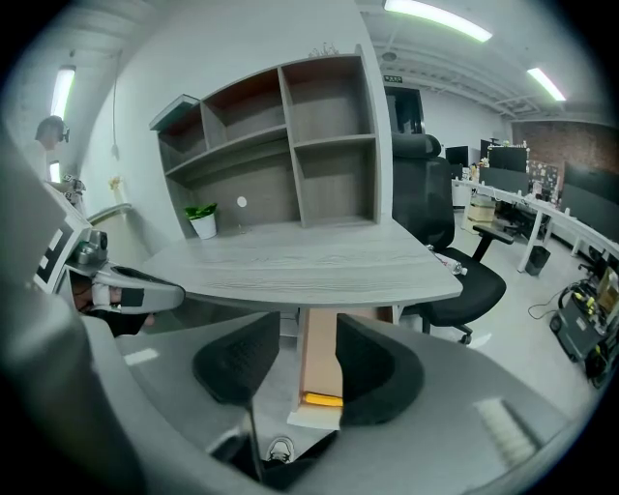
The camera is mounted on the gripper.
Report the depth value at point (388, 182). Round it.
0.49 meters.
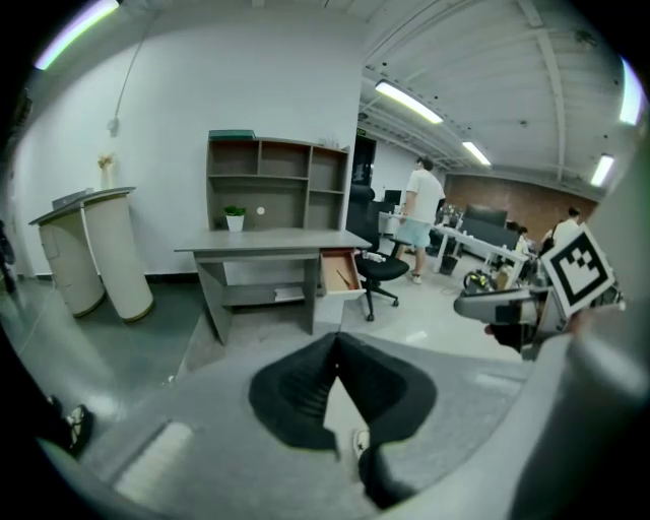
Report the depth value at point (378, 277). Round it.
1.14 meters.
